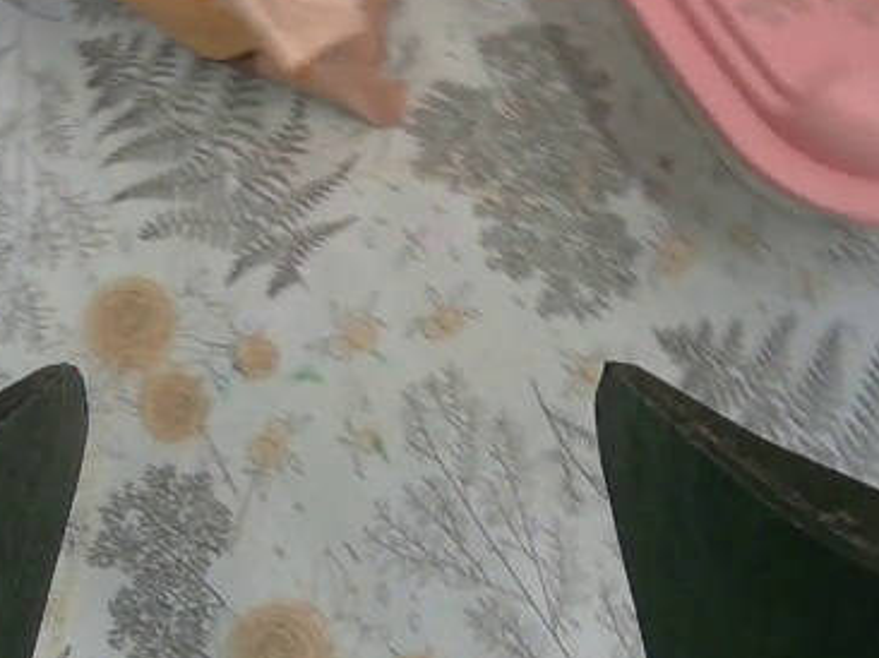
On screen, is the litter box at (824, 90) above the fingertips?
Yes.

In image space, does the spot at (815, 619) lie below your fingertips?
Yes.

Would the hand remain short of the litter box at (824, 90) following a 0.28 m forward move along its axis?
no

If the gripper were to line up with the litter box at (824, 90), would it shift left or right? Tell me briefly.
Right for the litter box at (824, 90).

